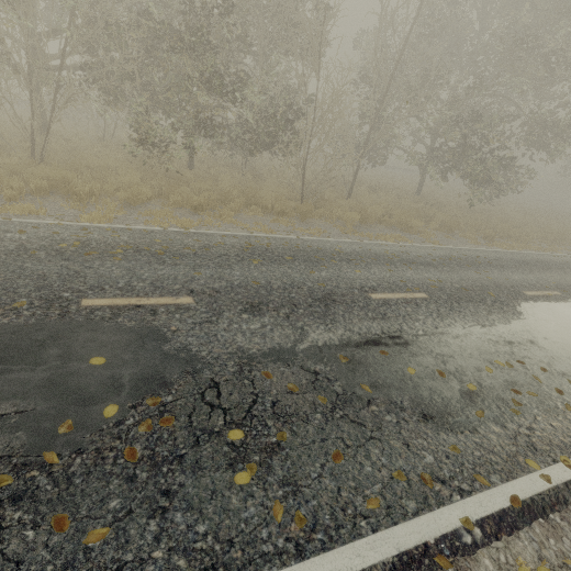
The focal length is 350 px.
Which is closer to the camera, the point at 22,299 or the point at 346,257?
the point at 22,299

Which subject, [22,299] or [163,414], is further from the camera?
[22,299]

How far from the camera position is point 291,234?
34.6 ft

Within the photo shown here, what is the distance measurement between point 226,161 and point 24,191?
11847mm

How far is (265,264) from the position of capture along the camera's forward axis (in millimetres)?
7291

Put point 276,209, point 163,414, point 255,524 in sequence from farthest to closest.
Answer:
point 276,209 > point 163,414 > point 255,524

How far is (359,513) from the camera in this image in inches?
121

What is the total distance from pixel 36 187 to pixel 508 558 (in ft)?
36.7

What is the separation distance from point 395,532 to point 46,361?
143 inches

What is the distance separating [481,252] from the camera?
13057mm

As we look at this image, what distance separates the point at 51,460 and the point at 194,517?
1218 mm

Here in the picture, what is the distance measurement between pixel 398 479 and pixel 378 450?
11.8 inches

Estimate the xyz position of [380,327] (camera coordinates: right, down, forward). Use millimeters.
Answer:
(1539, 680, 5891)

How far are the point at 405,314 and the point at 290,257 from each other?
277 cm

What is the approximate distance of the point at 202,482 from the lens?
2908 millimetres

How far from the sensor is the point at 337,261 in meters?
8.44

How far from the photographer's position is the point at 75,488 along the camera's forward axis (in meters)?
2.61

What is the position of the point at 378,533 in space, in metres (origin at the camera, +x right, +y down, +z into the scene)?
(0.74, 1.99, 2.97)

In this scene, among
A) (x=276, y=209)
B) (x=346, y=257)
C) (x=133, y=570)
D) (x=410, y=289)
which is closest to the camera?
(x=133, y=570)

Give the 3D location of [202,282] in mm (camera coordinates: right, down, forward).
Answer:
(-1417, -55, 5887)

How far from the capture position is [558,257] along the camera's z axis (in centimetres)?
1512

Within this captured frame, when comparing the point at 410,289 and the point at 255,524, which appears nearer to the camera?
the point at 255,524
